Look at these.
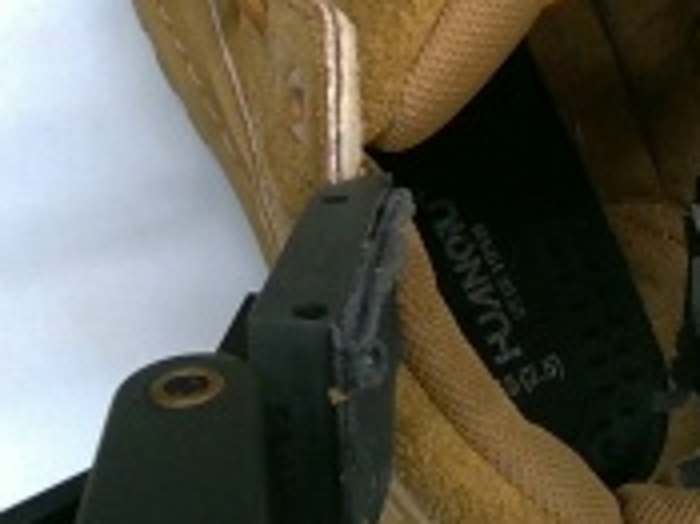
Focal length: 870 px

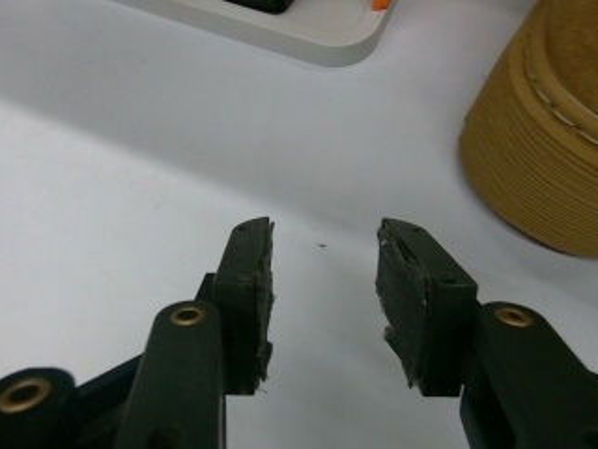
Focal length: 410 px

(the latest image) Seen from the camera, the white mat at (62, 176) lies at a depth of 16 cm.
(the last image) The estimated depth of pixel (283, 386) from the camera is 13 cm.
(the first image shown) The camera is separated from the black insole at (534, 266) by 20 cm.
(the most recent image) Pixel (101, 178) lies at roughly 16 cm from the camera.
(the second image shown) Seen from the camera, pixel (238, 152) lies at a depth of 17 cm.
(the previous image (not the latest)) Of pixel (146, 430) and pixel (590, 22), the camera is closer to pixel (146, 430).
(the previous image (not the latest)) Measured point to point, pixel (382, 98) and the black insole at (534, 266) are 12 cm apart.
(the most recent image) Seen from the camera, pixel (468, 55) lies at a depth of 19 cm.
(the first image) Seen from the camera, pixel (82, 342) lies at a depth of 25 cm.
